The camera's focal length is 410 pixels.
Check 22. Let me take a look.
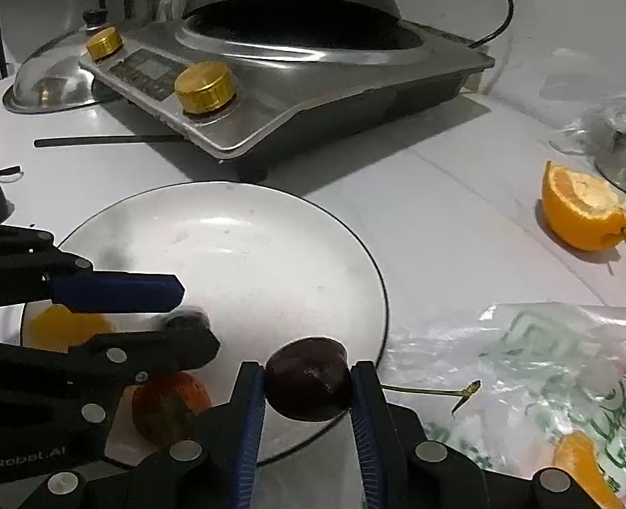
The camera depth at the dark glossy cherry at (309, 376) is 11.6 centimeters.
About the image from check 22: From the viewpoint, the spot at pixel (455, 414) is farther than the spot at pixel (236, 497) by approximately 11.5 centimeters.
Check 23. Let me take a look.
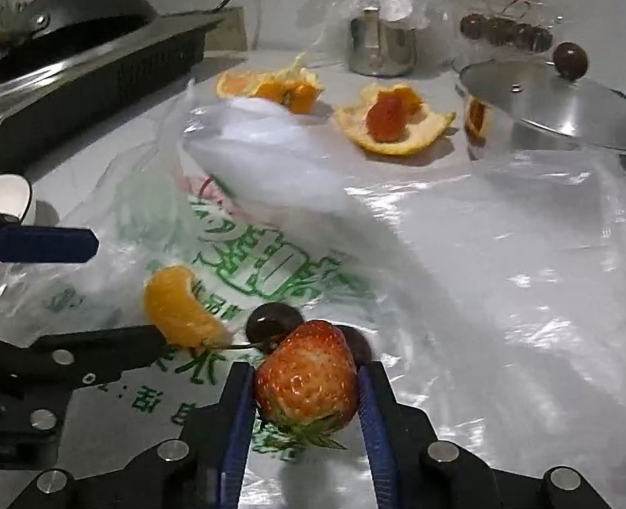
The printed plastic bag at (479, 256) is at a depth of 11.7 centimeters.
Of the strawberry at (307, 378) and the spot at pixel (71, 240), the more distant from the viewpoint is the spot at pixel (71, 240).
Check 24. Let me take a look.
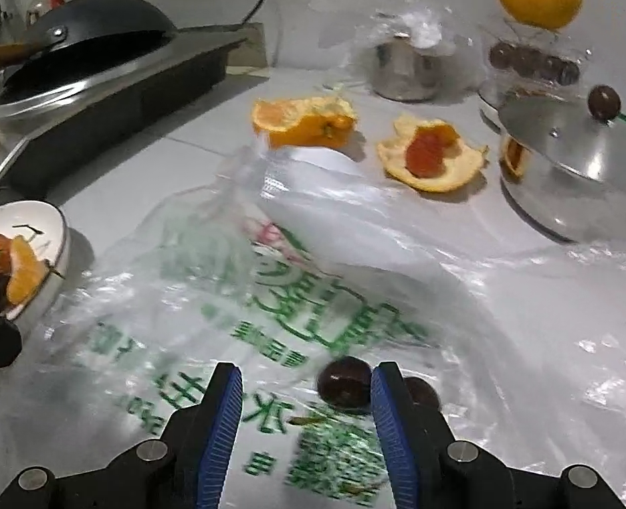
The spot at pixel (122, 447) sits 16.9 centimeters from the camera.
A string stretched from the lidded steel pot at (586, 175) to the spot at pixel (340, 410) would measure 21.2 centimeters.
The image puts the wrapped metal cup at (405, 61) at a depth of 43.5 centimeters.
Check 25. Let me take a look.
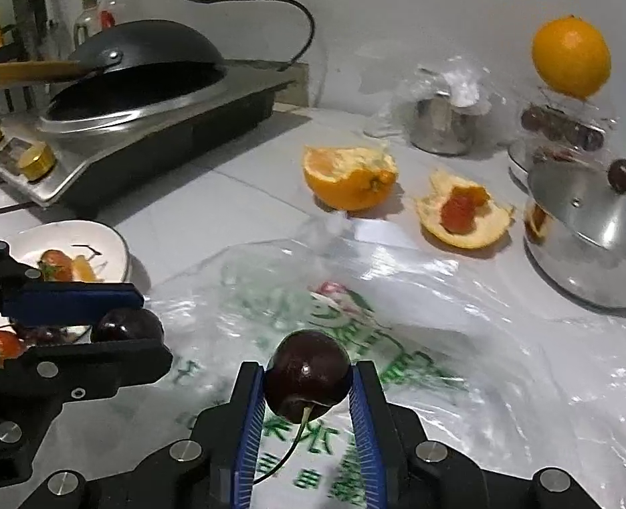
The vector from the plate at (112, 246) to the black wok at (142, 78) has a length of 30.6 centimeters.
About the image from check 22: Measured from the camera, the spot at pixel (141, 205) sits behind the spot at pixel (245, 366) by 12.4 centimeters.
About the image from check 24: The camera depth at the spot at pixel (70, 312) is 21.7 centimeters.
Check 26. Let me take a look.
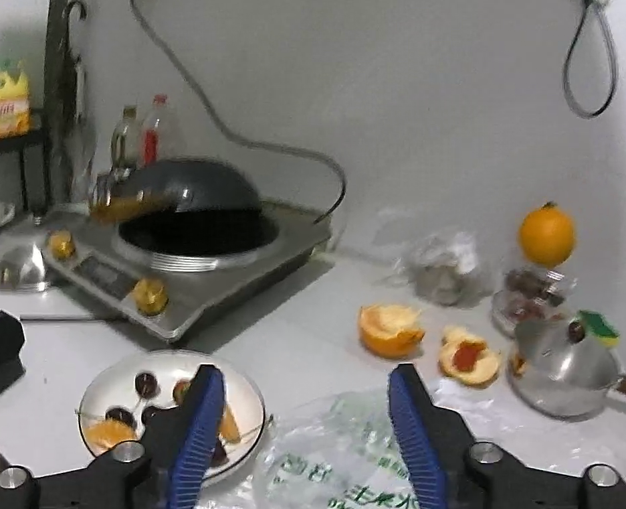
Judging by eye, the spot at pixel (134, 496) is 6.0 centimeters from the camera.
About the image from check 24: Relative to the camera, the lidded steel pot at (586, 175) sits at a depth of 22.3 centimeters.
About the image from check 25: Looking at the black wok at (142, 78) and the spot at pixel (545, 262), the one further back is the black wok at (142, 78).
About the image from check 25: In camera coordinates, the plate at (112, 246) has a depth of 31.0 centimeters.
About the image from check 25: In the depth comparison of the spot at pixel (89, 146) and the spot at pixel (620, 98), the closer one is the spot at pixel (89, 146).
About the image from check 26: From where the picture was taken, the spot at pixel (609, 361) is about 43.5 centimeters away.
